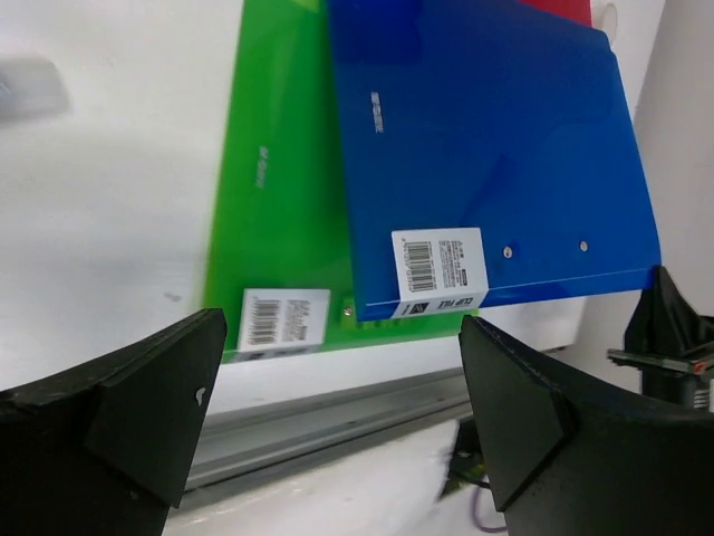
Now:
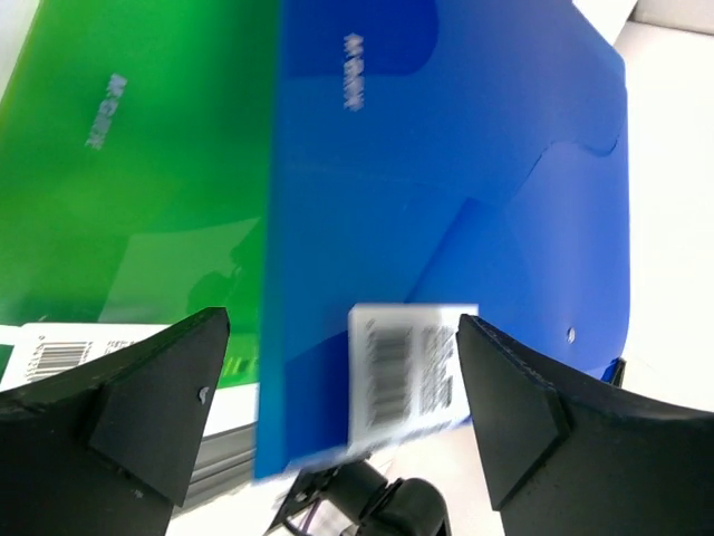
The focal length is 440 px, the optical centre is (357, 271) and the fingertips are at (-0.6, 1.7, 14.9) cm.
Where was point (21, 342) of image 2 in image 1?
[246, 300]
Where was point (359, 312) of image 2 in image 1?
[396, 234]
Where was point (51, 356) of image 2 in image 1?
[262, 309]
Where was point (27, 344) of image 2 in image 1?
[248, 301]
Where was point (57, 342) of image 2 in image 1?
[263, 300]
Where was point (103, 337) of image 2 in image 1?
[285, 297]
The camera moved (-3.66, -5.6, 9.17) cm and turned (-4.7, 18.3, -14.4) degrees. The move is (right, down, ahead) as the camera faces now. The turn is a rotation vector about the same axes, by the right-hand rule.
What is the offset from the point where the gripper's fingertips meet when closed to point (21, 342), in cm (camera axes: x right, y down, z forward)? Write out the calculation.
In image 1: (246, 300)
Lens distortion: small
Without the rotation = (246, 300) rotated by (4.7, -18.3, 14.4) degrees = (79, 213)
Shift in y = 213 - 342 = -129 px
Pixels from centre = 213 - 271 = -58 px
Depth = (focal length * move down - pixels from centre * move ahead) / shift = (440 * (-5.6) - (-58) * 9.17) / (-129) = (-2464 - (-531.86)) / (-129) = -1932.14 / (-129) = 15.0 cm
Right of the camera = (x - centre x) * depth / focal length = (21 - 357) * 15.0 / 440 = -11.5 cm
Down from the camera = (y - centre y) * depth / focal length = (342 - 271) * 15.0 / 440 = 2.4 cm
Offset = (right, down, depth) - fingertips = (-11.5, 2.4, 15.0) - (-0.6, 1.7, 14.9) = (-10.9, 0.7, 0.1) cm
Would the fingertips close on that exact spot? no
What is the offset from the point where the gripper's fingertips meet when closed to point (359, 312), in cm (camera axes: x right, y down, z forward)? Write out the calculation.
In image 1: (396, 234)
Lens distortion: small
Without the rotation = (396, 234) rotated by (4.7, -18.3, 14.4) degrees = (268, 189)
Shift in y = 189 - 312 = -123 px
Pixels from centre = 189 - 271 = -82 px
Depth = (focal length * move down - pixels from centre * move ahead) / shift = (440 * (-5.6) - (-82) * 9.17) / (-123) = (-2464 - (-751.94)) / (-123) = -1712.06 / (-123) = 13.9 cm
Right of the camera = (x - centre x) * depth / focal length = (359 - 357) * 13.9 / 440 = 0.1 cm
Down from the camera = (y - centre y) * depth / focal length = (312 - 271) * 13.9 / 440 = 1.3 cm
Offset = (right, down, depth) - fingertips = (0.1, 1.3, 13.9) - (-0.6, 1.7, 14.9) = (0.7, -0.4, -1.0) cm
Would the fingertips close on that exact spot? maybe
